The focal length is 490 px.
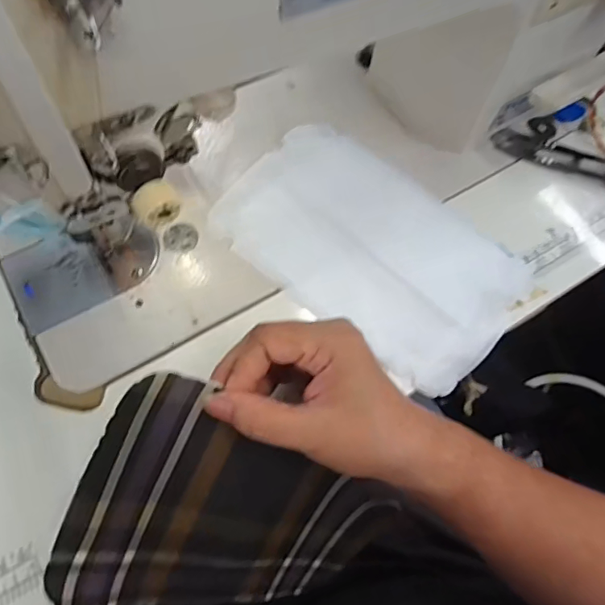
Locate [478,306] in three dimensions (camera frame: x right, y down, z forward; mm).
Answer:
(124, 3, 343)

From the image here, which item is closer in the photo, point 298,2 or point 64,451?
point 298,2

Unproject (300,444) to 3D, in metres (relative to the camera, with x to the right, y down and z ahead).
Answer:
(-0.001, 0.072, 0.251)

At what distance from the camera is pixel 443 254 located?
1.162ft

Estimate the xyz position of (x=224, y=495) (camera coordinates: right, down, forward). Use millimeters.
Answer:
(-45, 111, 283)

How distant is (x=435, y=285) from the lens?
1.140ft

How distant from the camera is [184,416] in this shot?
259mm

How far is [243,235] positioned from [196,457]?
6.21 inches

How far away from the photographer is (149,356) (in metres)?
0.323

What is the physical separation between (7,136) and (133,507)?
18.6 centimetres

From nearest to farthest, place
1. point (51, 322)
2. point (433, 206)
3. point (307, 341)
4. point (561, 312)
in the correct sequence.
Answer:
point (307, 341), point (51, 322), point (433, 206), point (561, 312)

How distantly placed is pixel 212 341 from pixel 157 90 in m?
0.167

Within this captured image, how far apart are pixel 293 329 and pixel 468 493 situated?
12.8cm

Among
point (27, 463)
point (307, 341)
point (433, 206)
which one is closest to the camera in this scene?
point (307, 341)

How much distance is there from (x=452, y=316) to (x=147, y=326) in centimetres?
21.0

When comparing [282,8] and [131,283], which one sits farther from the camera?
[131,283]

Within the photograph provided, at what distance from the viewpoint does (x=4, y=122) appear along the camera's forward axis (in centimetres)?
18.0

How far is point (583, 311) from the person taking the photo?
104.3 centimetres

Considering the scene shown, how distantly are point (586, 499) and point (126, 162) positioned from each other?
311 millimetres

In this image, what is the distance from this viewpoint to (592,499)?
0.288m

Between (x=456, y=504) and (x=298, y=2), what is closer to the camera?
(x=298, y=2)

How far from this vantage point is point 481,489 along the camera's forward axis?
264mm

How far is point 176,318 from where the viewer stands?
0.333m
